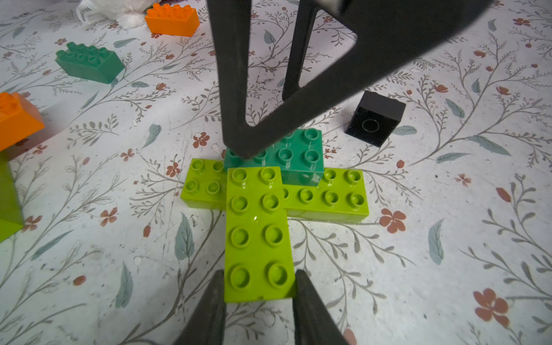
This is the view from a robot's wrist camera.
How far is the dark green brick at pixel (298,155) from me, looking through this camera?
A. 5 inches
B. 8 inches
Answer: A
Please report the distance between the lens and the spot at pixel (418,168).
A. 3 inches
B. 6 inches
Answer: B
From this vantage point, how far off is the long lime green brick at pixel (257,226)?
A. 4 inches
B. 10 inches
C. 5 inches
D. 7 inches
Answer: A
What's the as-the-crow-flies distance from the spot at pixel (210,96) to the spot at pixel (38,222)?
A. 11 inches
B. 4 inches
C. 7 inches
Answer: C
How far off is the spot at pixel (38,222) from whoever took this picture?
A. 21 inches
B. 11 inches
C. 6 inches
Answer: C
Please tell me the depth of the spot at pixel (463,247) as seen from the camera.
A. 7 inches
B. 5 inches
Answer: B
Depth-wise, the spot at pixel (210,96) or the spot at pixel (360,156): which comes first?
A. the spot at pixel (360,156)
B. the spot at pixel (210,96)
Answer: A
